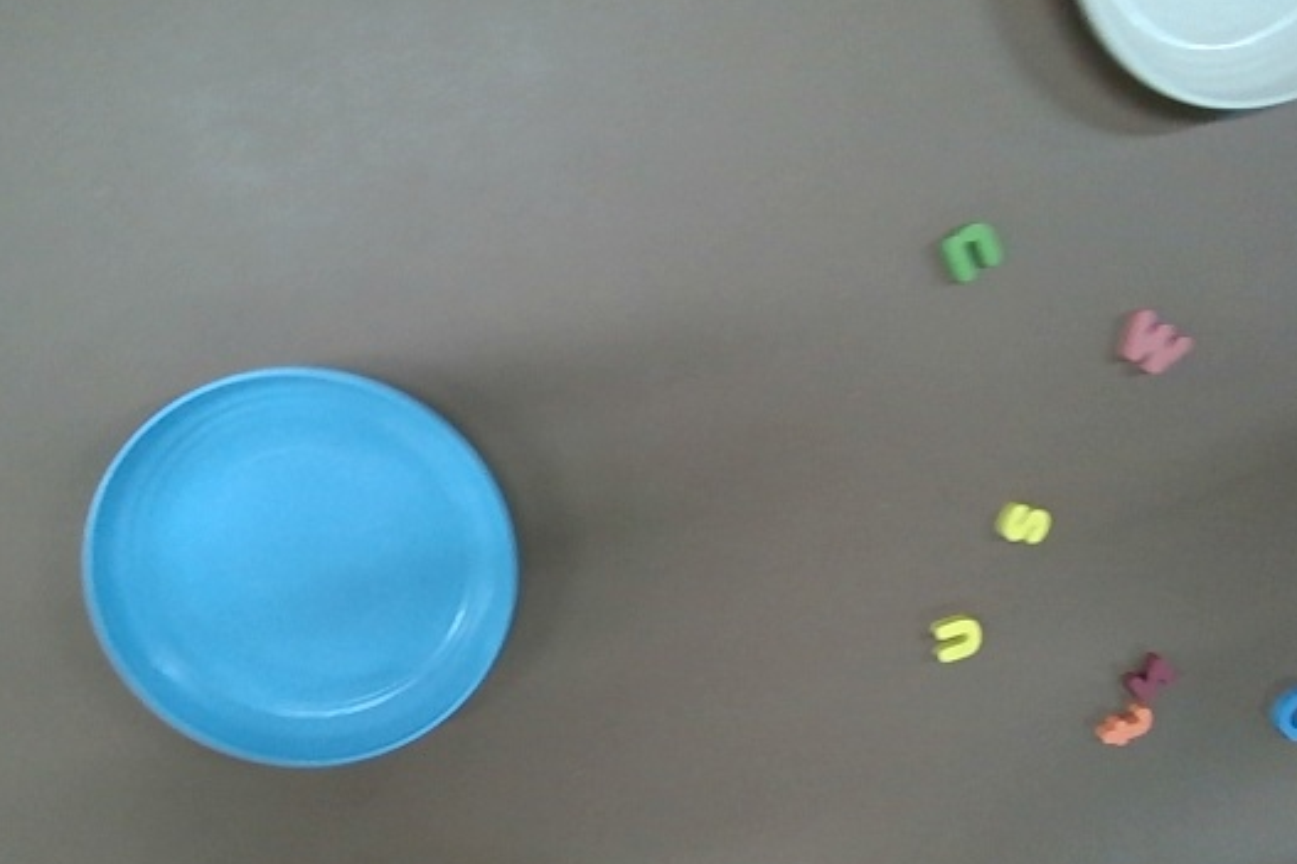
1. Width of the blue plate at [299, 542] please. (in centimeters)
~19.7 cm
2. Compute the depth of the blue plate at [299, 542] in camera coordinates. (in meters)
~0.458 m
